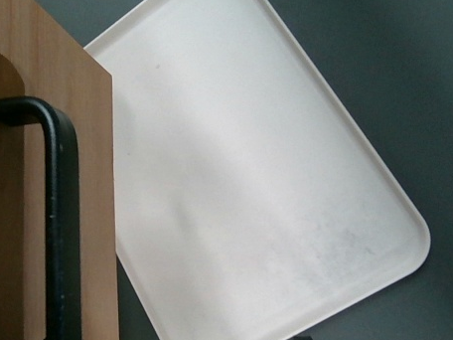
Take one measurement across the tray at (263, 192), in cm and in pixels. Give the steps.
Real size ≈ 38.6 cm
Opposite edges: (143, 1), (315, 324)
Size in the image = sqrt((315 - 143)^2 + (324 - 1)^2) = 366 px
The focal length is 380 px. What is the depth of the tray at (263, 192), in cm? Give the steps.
Distance from the camera = focal length * real size / size in the image = 380 * 38.6 / 366 = 40.1 cm
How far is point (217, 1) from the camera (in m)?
0.405
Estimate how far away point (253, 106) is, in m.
0.388
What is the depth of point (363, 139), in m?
0.349
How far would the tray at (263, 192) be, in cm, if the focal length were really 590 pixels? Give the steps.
Distance from the camera = focal length * real size / size in the image = 590 * 38.6 / 366 = 62.2 cm
